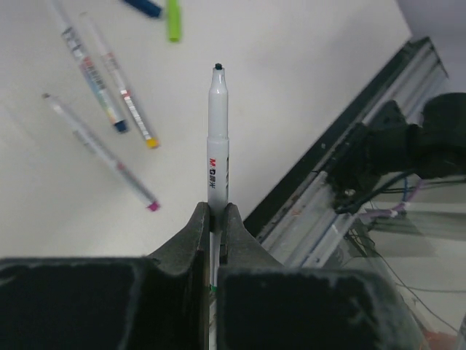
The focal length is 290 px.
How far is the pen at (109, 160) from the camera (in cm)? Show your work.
True size ≈ 13.3 cm
Endpoints: (45, 93), (156, 209)
Size in the image = √((156 − 45)² + (209 − 93)²) = 161 px
Distance = focal length × true size / size in the image = 290 × 13.3 / 161 = 24.0 cm
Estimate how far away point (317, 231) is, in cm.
36.6
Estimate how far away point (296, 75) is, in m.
0.37
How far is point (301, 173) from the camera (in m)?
0.37
